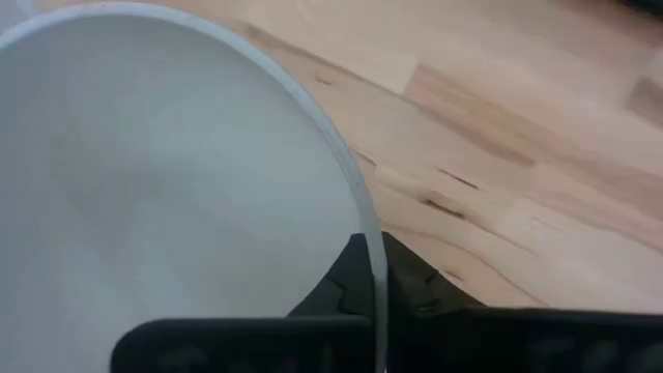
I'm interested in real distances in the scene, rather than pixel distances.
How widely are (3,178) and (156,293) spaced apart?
2.73 inches

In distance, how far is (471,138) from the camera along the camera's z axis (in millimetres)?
208

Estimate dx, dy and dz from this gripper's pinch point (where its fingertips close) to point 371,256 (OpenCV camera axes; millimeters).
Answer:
(-1, -1, -21)

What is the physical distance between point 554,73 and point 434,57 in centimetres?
7.0

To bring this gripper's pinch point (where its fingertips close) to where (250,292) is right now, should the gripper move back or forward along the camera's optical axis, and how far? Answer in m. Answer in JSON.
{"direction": "forward", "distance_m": 0.021}

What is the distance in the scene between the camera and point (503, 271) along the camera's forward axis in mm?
212

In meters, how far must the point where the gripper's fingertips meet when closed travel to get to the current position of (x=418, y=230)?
0.12

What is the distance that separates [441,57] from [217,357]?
212 millimetres

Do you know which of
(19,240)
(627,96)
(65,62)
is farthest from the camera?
(627,96)

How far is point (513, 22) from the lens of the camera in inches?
7.80

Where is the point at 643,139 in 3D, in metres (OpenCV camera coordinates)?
(0.179, -0.028, 0.192)

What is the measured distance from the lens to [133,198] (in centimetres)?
13.0

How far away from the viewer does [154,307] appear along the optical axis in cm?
13.6

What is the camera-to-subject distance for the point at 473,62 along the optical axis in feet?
0.67

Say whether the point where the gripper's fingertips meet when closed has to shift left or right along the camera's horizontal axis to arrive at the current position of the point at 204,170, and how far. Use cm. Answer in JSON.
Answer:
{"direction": "left", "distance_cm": 5.7}

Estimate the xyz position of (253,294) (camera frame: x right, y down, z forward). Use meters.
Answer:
(-0.031, 0.041, 0.130)

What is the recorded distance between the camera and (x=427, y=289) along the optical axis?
68mm

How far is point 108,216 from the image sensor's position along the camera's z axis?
133mm

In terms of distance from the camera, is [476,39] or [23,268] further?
[476,39]

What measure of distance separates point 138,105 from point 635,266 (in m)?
0.27

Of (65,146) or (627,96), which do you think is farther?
(627,96)

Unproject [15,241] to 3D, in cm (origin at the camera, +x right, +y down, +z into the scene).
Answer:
(-12.2, 2.1, 12.8)

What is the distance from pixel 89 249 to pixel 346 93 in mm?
161

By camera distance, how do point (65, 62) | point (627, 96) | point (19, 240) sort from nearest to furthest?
1. point (65, 62)
2. point (19, 240)
3. point (627, 96)

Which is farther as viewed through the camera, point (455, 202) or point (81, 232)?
point (455, 202)

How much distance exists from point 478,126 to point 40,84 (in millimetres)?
210

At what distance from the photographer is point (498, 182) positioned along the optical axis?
8.18 inches
